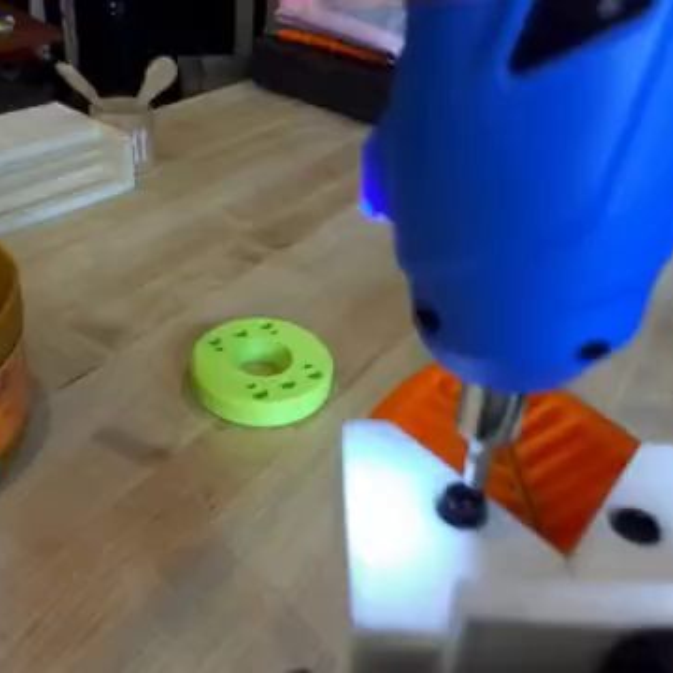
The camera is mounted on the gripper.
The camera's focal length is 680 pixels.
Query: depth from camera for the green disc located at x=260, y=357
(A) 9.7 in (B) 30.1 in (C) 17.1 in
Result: C
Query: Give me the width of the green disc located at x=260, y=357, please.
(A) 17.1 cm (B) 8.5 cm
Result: B
